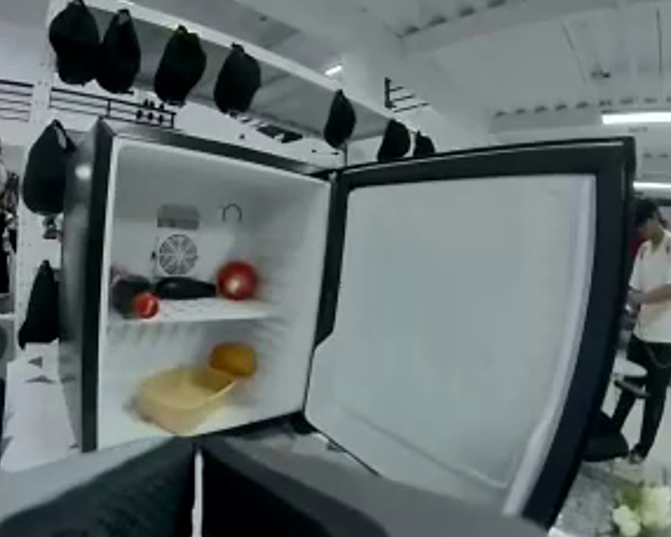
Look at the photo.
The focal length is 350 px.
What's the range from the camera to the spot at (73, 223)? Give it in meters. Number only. 0.426
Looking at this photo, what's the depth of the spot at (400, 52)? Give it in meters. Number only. 3.006
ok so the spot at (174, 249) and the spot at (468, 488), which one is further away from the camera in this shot spot at (174, 249)
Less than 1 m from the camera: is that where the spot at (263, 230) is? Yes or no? Yes.
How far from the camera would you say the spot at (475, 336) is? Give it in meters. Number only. 0.446
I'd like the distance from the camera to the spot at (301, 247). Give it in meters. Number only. 0.666
